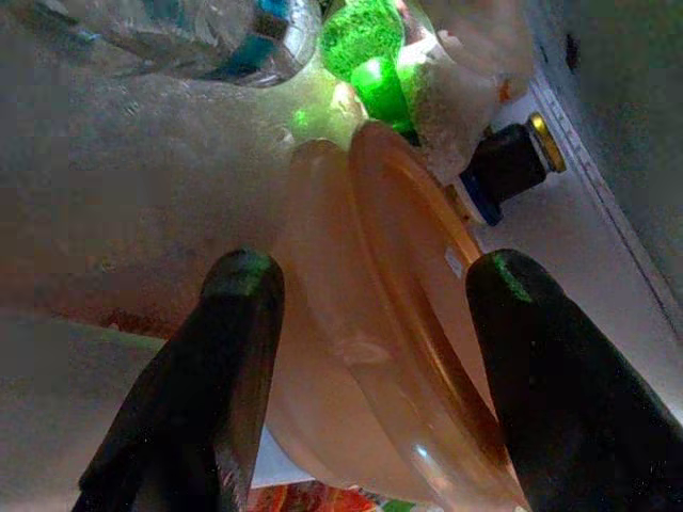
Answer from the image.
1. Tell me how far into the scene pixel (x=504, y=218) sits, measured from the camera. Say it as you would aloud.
four hundred seventy-five millimetres
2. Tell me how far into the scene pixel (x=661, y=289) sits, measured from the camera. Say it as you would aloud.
three hundred seventy-six millimetres
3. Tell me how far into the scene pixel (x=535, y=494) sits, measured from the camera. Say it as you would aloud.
seventy-one millimetres
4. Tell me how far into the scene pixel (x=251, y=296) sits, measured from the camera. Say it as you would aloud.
seventy-nine millimetres
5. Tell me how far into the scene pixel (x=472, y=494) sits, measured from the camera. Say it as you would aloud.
eighty millimetres
